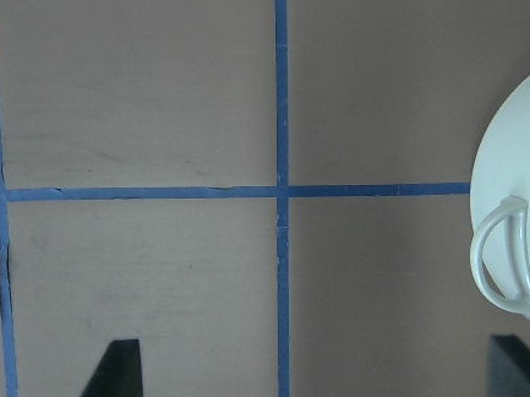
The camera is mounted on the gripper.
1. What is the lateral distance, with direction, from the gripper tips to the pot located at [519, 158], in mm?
Right 157mm
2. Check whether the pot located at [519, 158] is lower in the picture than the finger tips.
No
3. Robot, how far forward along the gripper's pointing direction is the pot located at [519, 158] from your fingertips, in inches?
8.7in
